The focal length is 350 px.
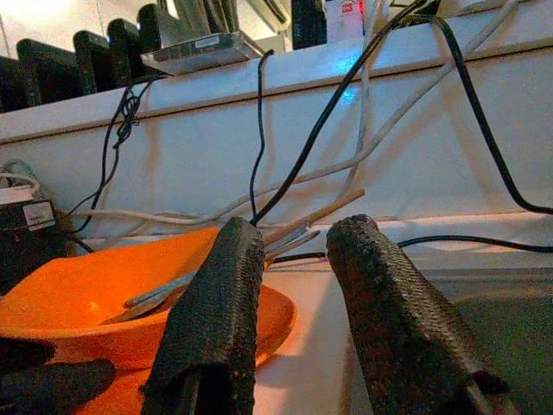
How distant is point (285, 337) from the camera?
221mm

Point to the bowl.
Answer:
[96, 303]

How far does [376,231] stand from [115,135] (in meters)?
0.435

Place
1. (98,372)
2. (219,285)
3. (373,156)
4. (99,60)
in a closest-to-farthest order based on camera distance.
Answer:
(219,285)
(98,372)
(373,156)
(99,60)

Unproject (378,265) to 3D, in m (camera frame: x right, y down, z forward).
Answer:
(0.022, 0.013, 0.074)

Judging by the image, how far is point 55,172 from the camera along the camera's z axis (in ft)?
1.626

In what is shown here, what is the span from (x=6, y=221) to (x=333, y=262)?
46.2cm

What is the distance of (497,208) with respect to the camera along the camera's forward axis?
1.142 ft

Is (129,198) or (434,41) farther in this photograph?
(129,198)

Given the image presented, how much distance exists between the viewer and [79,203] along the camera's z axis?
19.12 inches

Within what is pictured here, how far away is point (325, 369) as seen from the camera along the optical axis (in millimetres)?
213

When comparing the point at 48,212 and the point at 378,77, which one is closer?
the point at 378,77

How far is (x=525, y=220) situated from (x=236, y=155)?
306 millimetres

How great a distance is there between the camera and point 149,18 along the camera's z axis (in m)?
0.455

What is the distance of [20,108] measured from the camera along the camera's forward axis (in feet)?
1.820

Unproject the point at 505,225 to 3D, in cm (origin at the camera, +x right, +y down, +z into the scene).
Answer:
(22.8, 2.2, 34.2)

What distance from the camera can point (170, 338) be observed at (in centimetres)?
6.2

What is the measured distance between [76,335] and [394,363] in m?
0.163
